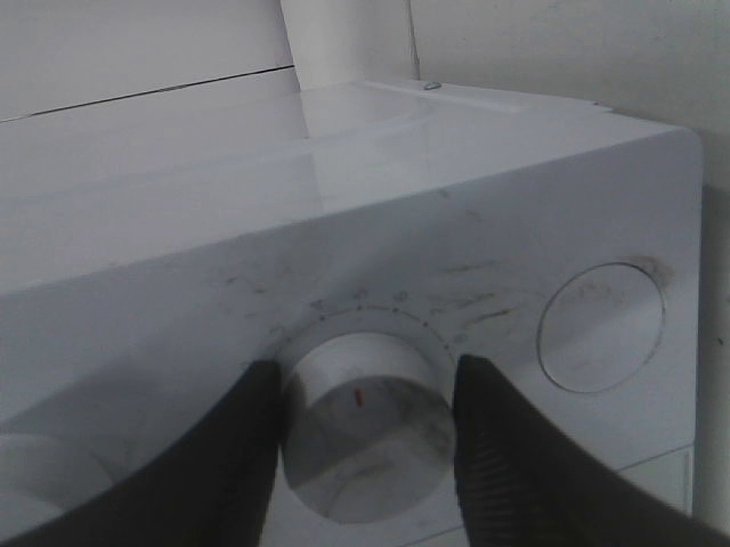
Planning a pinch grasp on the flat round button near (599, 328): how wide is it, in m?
roughly 0.036 m

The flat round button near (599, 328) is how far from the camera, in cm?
roughly 14.7 cm

